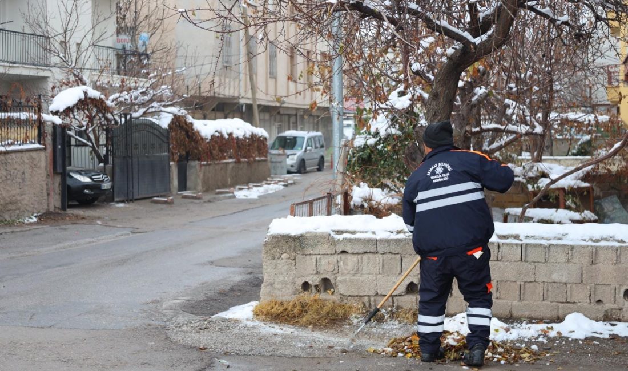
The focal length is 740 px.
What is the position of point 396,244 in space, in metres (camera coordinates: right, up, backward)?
(0.74, -0.53, -6.65)

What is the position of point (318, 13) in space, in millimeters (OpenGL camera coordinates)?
(45, 1601, -6902)

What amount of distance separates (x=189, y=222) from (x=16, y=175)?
12.4 ft

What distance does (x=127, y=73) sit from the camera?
76.6ft

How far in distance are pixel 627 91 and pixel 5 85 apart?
1828cm

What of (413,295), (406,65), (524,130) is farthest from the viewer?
(524,130)

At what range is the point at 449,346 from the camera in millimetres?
5625

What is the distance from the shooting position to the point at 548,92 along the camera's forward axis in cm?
933

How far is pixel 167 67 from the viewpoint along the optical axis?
23.0 m

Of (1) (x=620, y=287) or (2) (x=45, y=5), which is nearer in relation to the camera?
(1) (x=620, y=287)

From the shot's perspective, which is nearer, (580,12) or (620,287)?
(620,287)

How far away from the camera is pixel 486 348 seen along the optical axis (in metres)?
5.30

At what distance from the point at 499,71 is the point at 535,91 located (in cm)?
80

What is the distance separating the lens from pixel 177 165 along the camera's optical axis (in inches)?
896

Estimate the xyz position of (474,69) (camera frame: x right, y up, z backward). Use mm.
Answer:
(1864, 1353, -8641)

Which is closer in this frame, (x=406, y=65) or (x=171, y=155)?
(x=406, y=65)

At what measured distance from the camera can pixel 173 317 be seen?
286 inches

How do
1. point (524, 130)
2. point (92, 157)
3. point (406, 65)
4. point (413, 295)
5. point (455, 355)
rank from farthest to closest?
point (92, 157), point (524, 130), point (406, 65), point (413, 295), point (455, 355)

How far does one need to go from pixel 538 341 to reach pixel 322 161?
98.9 ft

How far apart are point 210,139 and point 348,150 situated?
12.5m

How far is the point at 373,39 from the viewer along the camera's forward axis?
827 cm

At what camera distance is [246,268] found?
34.4ft

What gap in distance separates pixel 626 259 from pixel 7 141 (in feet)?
42.1
